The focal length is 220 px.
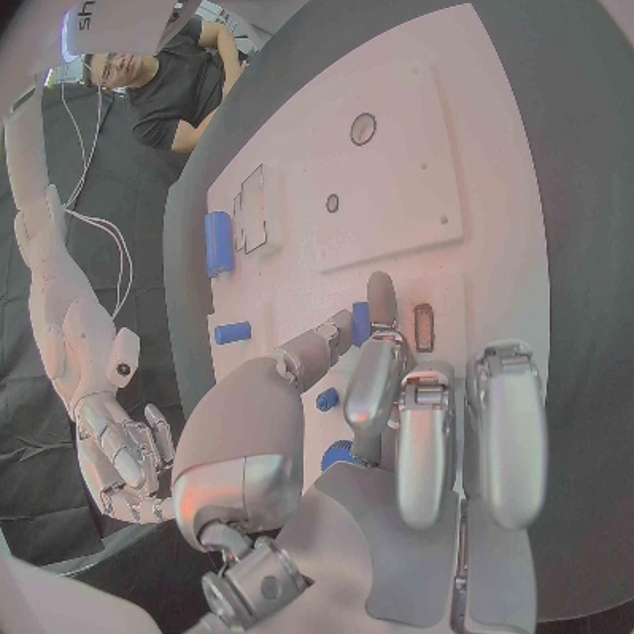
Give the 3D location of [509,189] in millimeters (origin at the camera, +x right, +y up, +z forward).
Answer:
(110, 65, 88)

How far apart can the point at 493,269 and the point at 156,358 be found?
1069 millimetres

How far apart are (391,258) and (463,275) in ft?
0.162

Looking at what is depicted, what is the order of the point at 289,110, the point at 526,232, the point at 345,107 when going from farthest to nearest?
the point at 289,110 > the point at 345,107 > the point at 526,232

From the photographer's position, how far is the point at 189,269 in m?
0.400

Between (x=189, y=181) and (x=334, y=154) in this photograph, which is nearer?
(x=334, y=154)

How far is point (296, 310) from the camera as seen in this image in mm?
202

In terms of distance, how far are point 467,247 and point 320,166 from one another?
12.9 cm

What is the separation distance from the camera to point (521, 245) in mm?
87

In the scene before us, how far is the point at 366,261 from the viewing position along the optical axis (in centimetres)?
15.1

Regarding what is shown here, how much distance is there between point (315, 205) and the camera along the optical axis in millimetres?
176

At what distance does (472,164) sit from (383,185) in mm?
61

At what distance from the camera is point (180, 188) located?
45.9 centimetres

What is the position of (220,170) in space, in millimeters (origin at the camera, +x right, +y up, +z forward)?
(-160, 190, 310)

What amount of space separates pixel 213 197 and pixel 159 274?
0.770 meters

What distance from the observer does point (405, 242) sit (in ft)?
0.422

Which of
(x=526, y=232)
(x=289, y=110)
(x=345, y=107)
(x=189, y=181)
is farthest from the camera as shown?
(x=189, y=181)

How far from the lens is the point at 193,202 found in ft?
1.281

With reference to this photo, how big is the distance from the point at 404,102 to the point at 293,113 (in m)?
0.123

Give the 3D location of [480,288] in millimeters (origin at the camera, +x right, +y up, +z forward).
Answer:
(97, 16, 105)

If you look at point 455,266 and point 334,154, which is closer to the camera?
point 455,266

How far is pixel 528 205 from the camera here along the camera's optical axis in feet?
0.268

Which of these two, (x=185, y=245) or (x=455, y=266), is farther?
(x=185, y=245)
